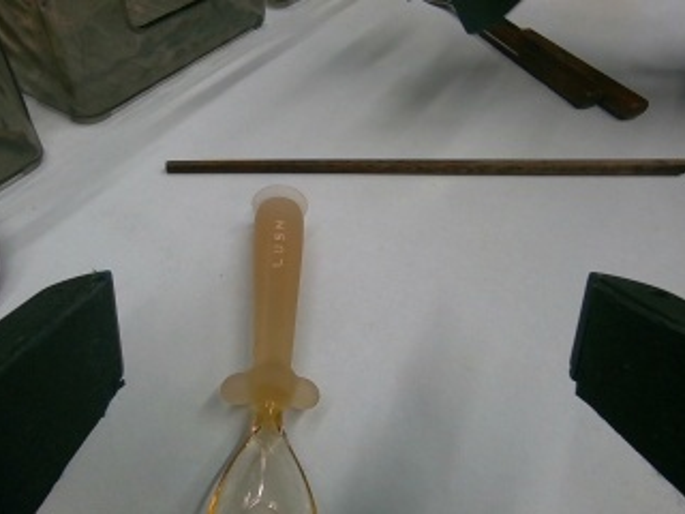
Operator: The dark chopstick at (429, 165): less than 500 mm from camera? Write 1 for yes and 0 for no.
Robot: 1
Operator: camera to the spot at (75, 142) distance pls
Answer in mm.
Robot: Approximately 194 mm.
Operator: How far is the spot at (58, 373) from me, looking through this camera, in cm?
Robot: Close to 6.7 cm.
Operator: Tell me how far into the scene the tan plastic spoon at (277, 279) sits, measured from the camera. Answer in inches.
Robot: I'd estimate 5.8 in.
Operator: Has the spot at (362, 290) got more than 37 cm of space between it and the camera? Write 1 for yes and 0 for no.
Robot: 0
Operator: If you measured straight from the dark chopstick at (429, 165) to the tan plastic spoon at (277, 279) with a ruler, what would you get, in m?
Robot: 0.106 m or so.
